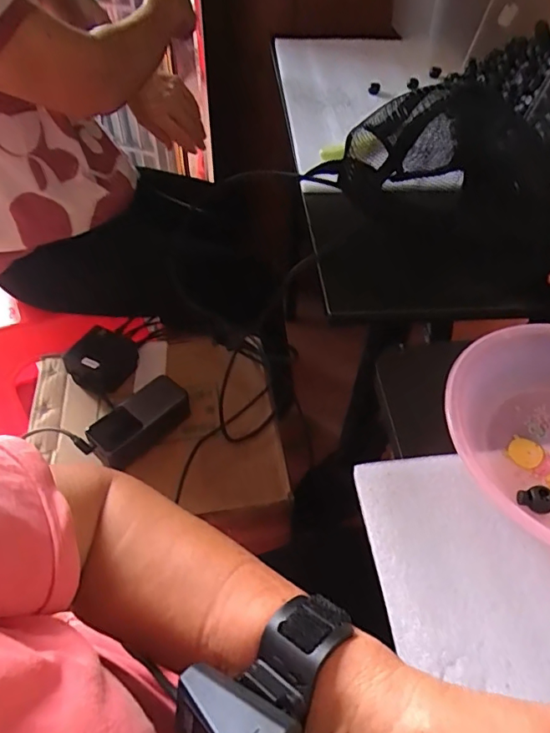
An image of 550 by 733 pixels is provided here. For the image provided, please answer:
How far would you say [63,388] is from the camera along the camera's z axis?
2.354ft

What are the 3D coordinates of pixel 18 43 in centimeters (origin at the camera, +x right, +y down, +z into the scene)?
(-25.2, -31.8, 50.2)

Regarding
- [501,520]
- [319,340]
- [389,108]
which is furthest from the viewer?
[319,340]

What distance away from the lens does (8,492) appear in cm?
25.6

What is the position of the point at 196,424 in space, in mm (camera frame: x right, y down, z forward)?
(-107, 79, 695)

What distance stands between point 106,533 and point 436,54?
0.870 metres

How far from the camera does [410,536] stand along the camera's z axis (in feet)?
1.054

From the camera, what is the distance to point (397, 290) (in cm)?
55.5

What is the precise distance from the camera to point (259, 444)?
2.189 ft

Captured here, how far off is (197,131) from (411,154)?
38.8cm

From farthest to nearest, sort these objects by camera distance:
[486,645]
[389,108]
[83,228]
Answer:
[83,228] > [389,108] > [486,645]

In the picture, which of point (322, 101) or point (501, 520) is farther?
point (322, 101)

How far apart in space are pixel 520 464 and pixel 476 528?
2.38 inches

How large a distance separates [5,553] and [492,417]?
0.324 metres

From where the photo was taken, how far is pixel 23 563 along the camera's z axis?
0.781ft

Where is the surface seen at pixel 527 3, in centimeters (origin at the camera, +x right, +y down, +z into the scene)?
(36.3, -52.2, 73.2)

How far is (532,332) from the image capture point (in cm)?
39.0

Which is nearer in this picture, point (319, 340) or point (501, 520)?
point (501, 520)

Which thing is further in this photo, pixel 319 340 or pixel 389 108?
pixel 319 340

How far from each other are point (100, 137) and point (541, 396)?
742mm

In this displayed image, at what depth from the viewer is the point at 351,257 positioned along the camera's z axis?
0.531m

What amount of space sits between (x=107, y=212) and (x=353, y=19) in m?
0.656

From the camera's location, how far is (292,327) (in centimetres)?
146.9
